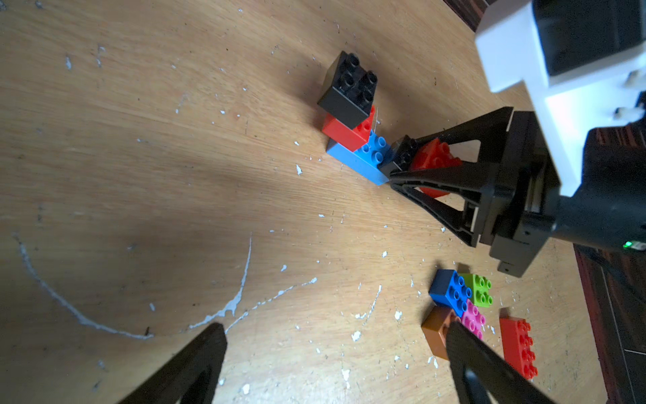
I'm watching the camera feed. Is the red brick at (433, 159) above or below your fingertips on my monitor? Above.
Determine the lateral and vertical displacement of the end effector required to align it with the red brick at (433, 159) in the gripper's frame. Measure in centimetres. right: 8.0; up: 3.8
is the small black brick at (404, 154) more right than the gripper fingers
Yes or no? Yes.
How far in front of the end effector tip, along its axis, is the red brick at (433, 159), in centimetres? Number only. 10.8
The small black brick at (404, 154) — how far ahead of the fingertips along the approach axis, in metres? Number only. 0.127
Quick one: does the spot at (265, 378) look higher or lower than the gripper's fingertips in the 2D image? Lower.
